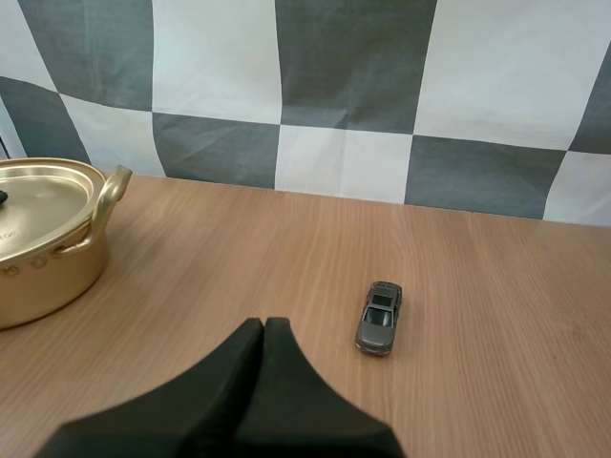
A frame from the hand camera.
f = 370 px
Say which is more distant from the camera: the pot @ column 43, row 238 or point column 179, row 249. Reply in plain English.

Point column 179, row 249 is more distant.

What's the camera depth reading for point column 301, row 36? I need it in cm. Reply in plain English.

Close to 38.2 cm.

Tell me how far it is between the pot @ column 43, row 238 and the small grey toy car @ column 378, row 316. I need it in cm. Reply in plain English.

It comes to 23.5 cm.

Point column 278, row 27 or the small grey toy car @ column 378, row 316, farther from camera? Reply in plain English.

Point column 278, row 27 is farther.

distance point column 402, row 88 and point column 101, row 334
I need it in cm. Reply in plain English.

About 36.4 cm.

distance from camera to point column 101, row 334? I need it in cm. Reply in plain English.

Its depth is about 26.9 cm.

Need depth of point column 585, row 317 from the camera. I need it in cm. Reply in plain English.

Maybe 29.6 cm.

